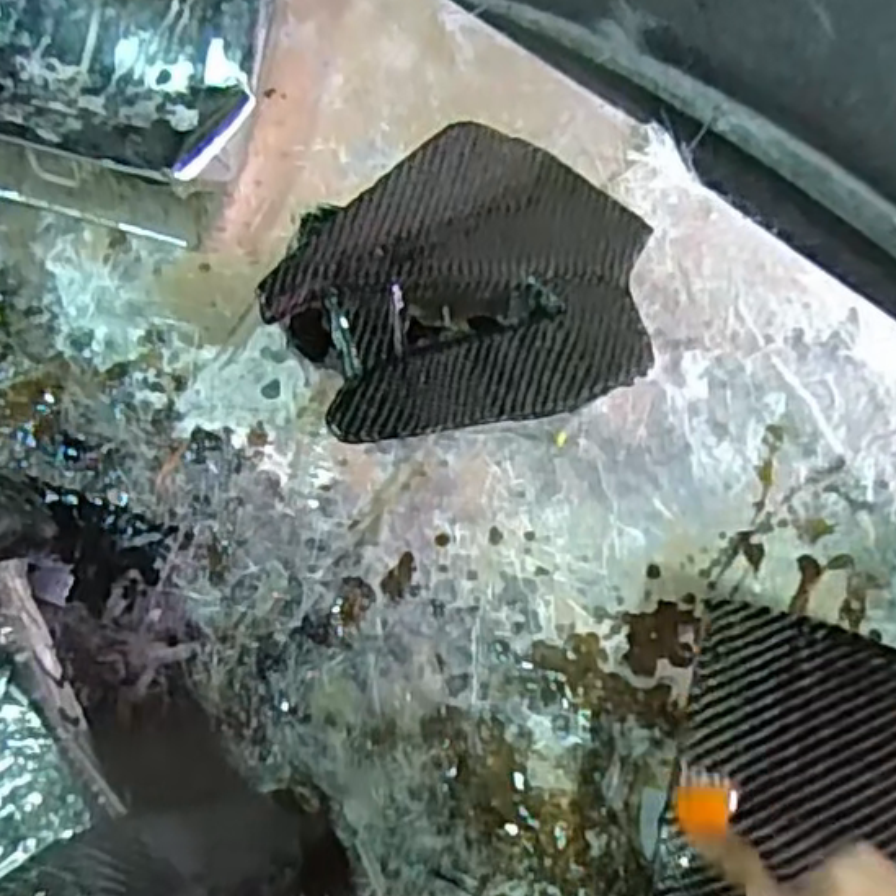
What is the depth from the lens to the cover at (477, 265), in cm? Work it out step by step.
Edge pixels: (255, 294), (632, 294)
Real span parallel to the image plane: about 18.8 cm
Span in the image = 632 - 255 = 377 px
Focal length: about 980 px
Distance = focal length * real span / span in the image = 980 * 18.8 / 377 = 48.9 cm
